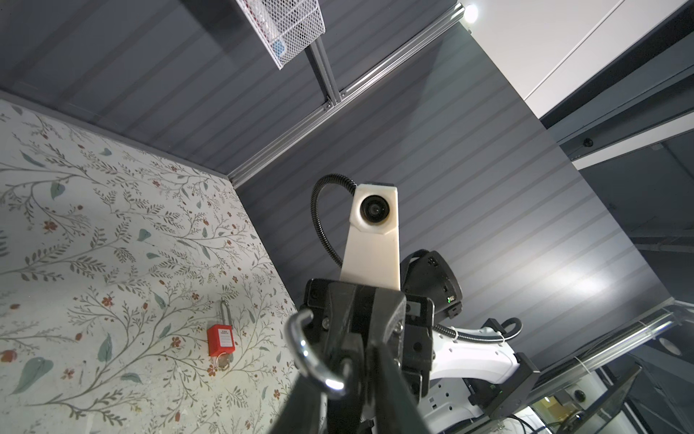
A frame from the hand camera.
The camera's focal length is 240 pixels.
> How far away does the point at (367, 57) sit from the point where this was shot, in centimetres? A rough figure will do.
76 centimetres
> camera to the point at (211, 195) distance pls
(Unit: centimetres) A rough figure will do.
69 centimetres
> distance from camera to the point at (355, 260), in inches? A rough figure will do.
8 inches
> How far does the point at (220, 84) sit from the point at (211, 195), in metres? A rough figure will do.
0.28 metres
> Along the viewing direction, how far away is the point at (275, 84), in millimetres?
650 millimetres
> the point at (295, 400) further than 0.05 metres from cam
Yes
